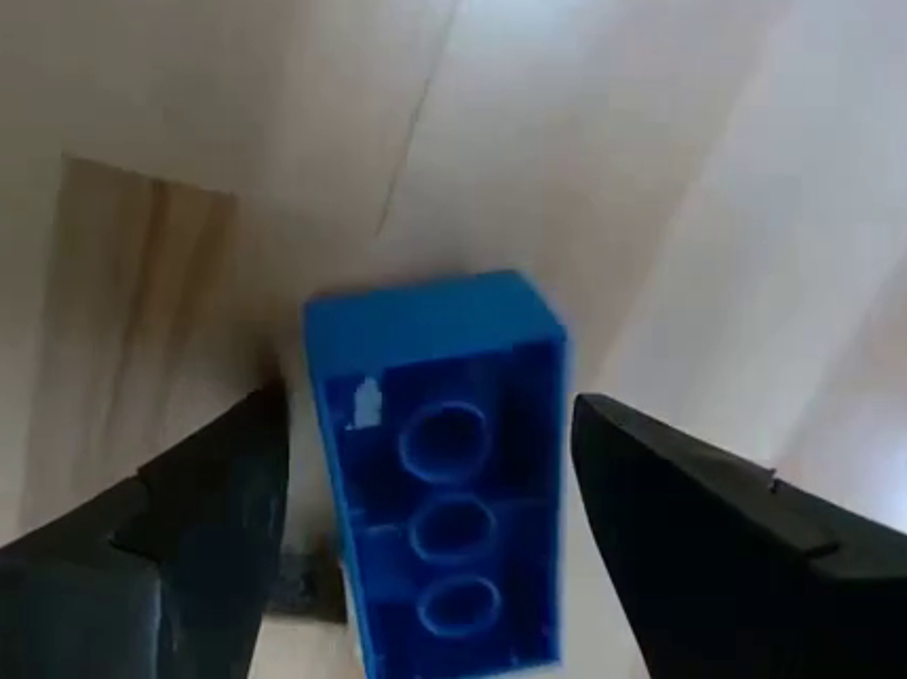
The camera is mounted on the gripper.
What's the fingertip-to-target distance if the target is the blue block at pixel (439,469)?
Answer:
approx. 1.9 cm
